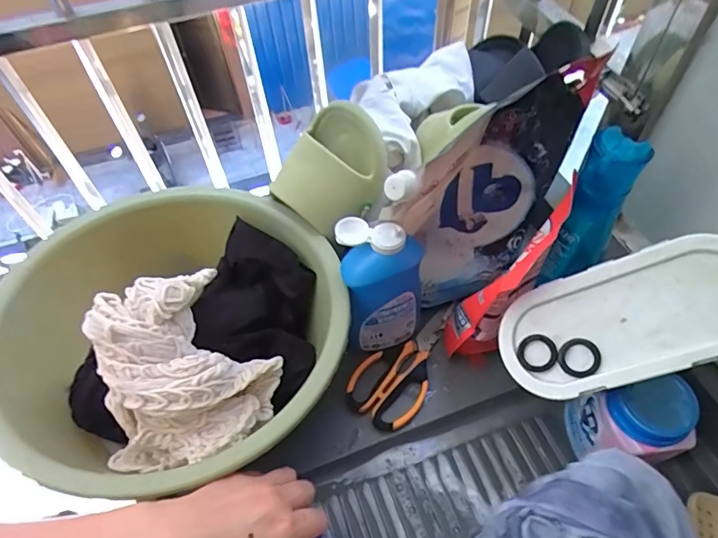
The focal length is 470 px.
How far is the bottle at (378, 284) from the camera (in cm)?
51.2
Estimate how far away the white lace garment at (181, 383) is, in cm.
44.4
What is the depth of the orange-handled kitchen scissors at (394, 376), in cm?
56.9
